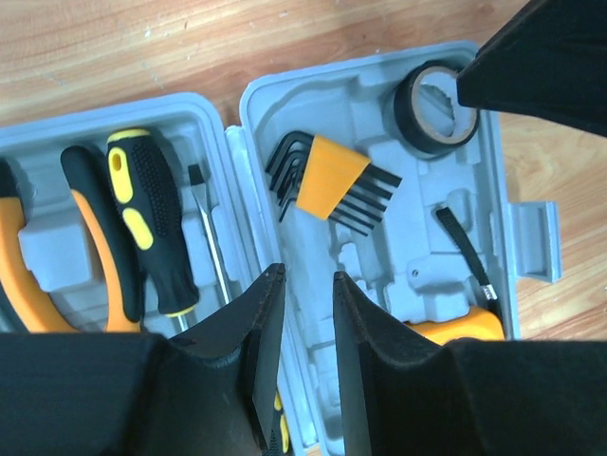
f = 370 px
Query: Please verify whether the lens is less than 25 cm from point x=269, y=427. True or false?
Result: True
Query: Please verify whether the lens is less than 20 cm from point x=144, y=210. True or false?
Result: True
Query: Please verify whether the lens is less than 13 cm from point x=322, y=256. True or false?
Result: False
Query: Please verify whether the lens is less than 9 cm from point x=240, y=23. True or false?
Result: False
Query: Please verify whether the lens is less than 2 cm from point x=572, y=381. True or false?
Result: False
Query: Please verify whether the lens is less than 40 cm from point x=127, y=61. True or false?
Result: True
